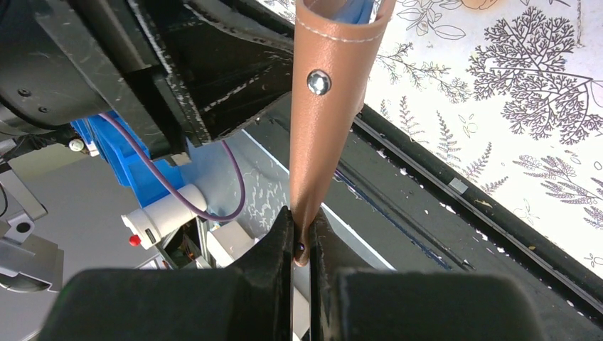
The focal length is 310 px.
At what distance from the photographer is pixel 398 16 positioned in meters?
0.219

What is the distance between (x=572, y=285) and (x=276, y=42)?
0.878 feet

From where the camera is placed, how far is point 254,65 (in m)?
0.150

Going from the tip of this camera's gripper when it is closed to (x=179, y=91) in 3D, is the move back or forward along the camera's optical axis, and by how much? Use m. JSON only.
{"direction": "back", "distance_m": 0.022}

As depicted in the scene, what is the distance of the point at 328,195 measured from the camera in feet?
1.217

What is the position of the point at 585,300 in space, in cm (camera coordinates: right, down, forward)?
(20.6, 9.3, 22.3)

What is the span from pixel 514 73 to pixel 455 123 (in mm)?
50

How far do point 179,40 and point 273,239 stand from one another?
8.9 centimetres

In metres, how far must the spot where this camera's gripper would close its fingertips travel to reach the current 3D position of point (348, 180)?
0.196

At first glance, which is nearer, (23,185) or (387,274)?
(387,274)

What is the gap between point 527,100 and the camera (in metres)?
0.189

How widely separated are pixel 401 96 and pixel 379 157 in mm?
65

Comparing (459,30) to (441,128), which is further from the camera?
(441,128)

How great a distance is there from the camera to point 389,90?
0.253m

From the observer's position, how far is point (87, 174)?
2.287 m

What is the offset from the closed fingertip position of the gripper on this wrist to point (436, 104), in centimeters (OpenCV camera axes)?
(10.0, -7.1, 8.1)

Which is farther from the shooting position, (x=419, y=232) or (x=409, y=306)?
(x=419, y=232)

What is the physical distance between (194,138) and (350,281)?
0.139 meters

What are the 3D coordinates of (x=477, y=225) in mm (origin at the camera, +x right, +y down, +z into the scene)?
(145, 43, 256)

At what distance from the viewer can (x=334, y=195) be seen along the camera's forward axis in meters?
0.364

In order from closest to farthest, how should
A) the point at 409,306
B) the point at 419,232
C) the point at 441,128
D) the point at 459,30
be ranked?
the point at 409,306
the point at 459,30
the point at 441,128
the point at 419,232

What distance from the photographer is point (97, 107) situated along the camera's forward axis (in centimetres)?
12.8

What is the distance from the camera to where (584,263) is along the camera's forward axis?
0.210 m

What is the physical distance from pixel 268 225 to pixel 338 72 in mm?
487

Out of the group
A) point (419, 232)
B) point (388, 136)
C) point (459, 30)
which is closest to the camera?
point (459, 30)

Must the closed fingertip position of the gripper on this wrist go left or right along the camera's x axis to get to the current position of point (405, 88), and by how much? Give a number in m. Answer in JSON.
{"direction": "right", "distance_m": 0.081}

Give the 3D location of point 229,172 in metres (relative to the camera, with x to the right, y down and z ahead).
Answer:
(-0.137, -0.002, 0.560)
